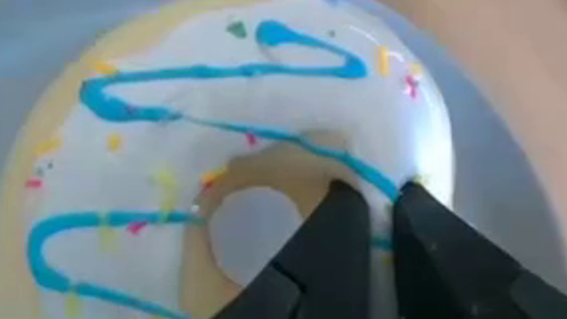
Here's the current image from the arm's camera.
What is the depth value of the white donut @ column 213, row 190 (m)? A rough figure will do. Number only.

0.10

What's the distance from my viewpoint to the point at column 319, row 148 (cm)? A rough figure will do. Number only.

10

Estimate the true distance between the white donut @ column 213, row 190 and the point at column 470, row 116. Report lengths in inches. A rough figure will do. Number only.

5

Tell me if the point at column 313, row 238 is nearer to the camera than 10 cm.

Yes

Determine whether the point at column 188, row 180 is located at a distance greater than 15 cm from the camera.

No

